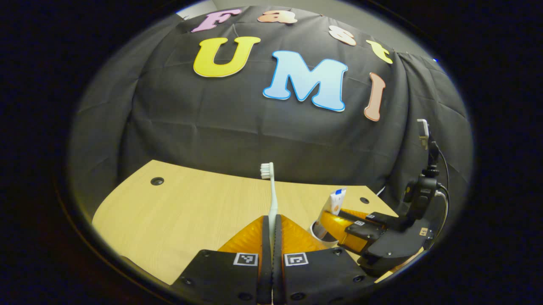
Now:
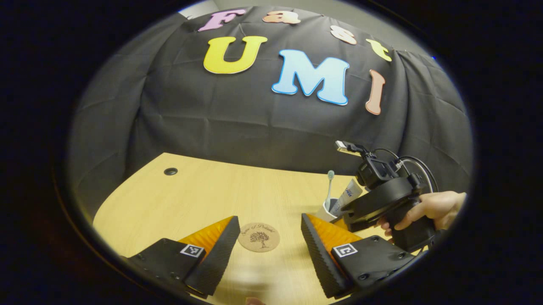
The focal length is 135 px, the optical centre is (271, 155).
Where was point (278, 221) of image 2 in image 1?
hidden
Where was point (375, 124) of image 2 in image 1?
[373, 131]
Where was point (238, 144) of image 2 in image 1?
[227, 152]
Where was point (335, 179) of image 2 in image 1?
[329, 191]
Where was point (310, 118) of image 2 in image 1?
[303, 126]
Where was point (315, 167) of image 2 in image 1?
[308, 177]
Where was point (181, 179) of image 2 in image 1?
[168, 189]
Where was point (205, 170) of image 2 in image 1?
[191, 181]
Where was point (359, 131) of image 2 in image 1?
[356, 139]
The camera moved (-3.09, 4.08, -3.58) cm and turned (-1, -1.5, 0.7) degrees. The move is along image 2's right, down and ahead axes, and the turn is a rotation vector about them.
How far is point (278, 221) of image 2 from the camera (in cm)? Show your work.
Match in image 1: hidden, so can't triangulate
Depth ~ 33.4 cm
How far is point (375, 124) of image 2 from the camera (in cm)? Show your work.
Match in image 1: (373, 131)
Lens distortion: too large to triangulate
Depth ~ 65.3 cm
